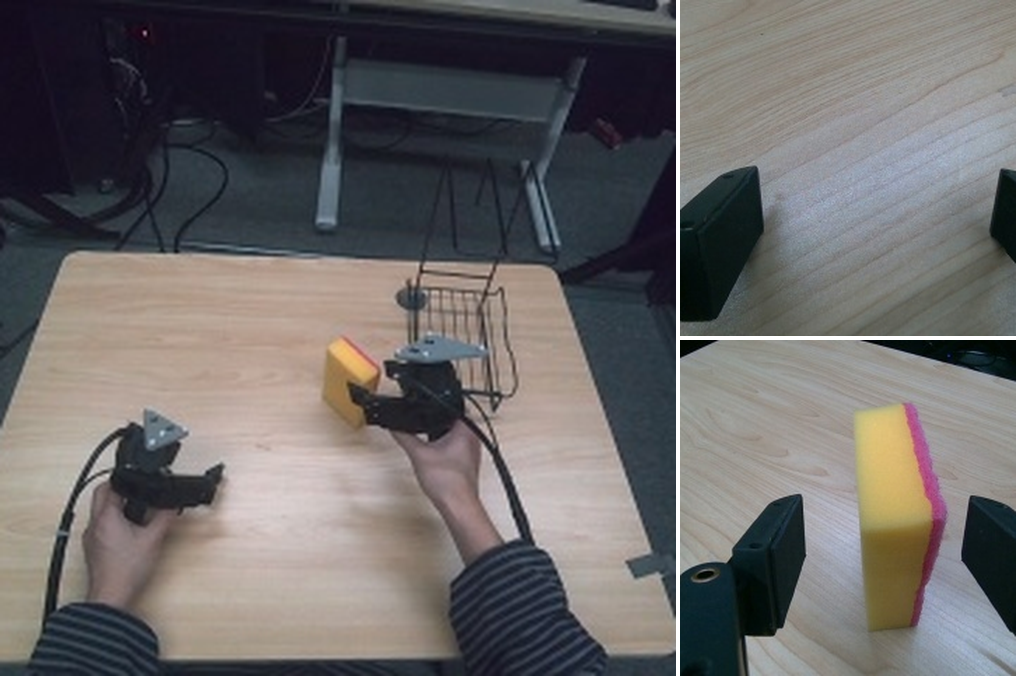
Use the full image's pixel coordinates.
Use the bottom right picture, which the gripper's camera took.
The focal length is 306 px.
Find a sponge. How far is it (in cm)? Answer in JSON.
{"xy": [893, 514], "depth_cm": 10.2}
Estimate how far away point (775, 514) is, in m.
0.09
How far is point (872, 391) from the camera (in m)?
0.35
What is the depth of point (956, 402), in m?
0.33
